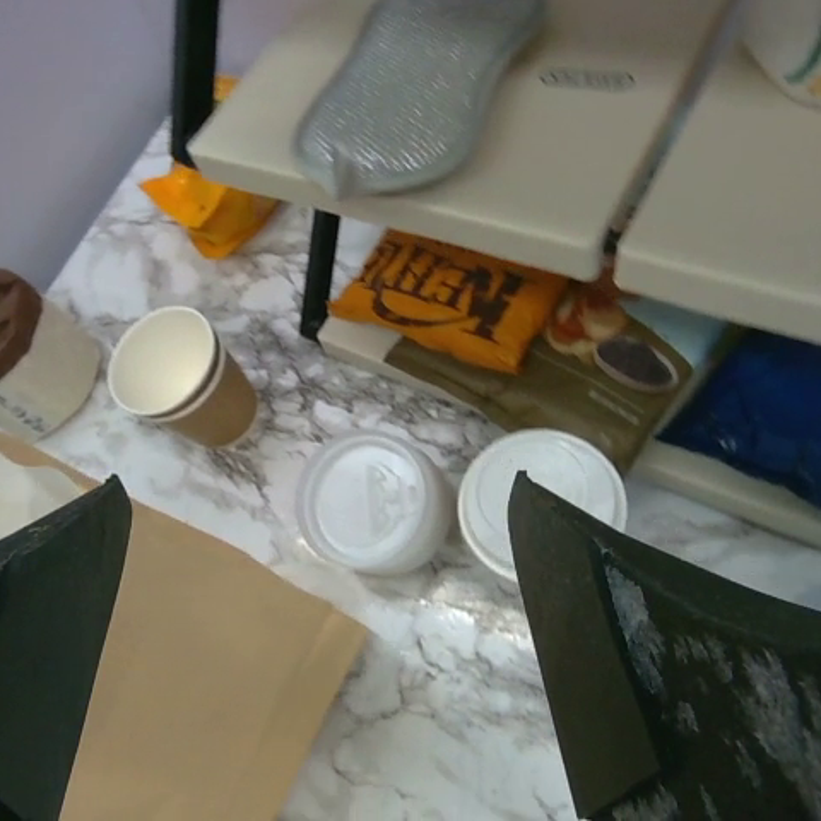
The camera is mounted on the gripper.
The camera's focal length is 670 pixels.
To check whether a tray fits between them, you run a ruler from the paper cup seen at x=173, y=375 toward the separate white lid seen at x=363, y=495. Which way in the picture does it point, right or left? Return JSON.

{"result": "right"}

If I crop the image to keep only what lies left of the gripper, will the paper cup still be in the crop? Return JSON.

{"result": "yes"}

